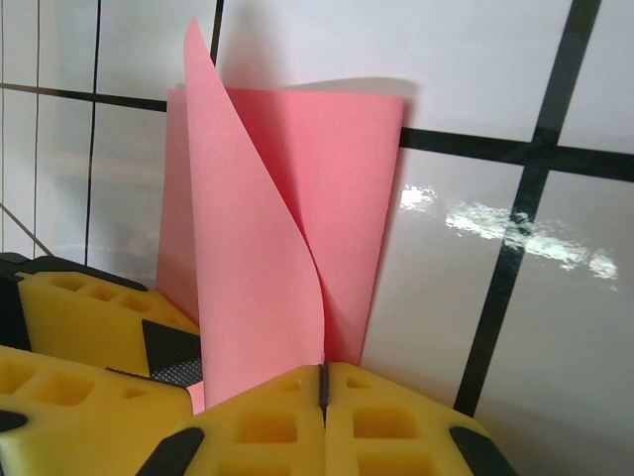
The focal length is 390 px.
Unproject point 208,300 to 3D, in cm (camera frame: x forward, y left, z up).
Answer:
(10.9, 3.0, -1.6)

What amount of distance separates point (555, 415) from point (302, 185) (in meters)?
0.07

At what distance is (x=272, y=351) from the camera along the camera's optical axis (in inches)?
4.01

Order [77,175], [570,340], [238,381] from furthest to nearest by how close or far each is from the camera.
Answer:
1. [77,175]
2. [238,381]
3. [570,340]

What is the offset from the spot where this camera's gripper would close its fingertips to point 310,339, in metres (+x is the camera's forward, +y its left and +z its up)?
(0.003, 0.004, 0.011)

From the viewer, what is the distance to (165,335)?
12.6 cm

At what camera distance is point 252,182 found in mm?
97

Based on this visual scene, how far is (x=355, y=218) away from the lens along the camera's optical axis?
0.09 meters

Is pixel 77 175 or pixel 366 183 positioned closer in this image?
pixel 366 183

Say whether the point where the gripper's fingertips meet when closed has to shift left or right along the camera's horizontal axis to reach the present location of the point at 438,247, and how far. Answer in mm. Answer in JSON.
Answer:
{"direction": "right", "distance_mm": 22}

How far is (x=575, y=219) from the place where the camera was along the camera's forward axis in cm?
6.1

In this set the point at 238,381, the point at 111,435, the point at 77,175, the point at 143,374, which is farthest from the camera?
the point at 77,175

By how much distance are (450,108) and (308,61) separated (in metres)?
0.04

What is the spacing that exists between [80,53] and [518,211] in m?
0.22

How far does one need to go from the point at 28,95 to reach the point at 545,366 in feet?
1.09

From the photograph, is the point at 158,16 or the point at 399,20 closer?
the point at 399,20

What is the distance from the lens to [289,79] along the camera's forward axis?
3.96 inches

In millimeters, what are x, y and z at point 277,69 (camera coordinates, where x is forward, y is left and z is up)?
(103, 10, 46)

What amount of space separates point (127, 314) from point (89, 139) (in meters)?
0.12

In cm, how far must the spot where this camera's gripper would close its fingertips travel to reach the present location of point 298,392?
1.9

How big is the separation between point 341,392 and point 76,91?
8.38 inches

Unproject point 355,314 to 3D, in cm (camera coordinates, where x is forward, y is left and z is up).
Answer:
(8.9, -0.9, -1.7)

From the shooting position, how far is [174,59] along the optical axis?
13.7 cm

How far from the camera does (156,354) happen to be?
0.418 ft

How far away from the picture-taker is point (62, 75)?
21.8cm

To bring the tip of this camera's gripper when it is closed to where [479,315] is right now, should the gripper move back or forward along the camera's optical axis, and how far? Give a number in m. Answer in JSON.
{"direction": "back", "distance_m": 0.021}
